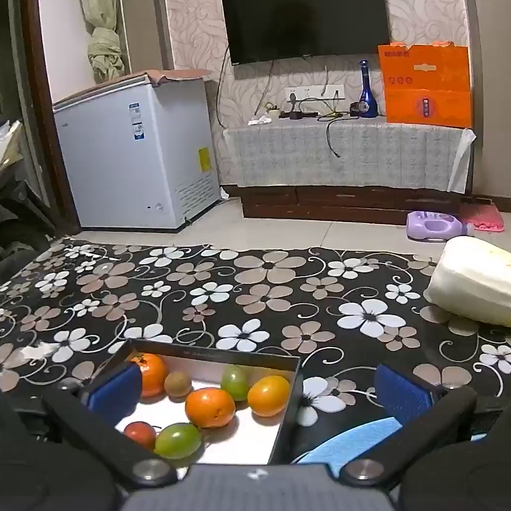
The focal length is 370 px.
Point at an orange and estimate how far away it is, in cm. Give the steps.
Pixel: (208, 406)
Edges: (184, 407), (235, 407)
Apparent span = 235 − 184 = 51 px
Physical span ≈ 4.0 cm
Distance = focal length × physical span ÷ apparent span = 370 × 4.0 ÷ 51 = 29.0 cm
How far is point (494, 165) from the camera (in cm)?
169.1
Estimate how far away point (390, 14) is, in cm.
152.7
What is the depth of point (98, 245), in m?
0.705
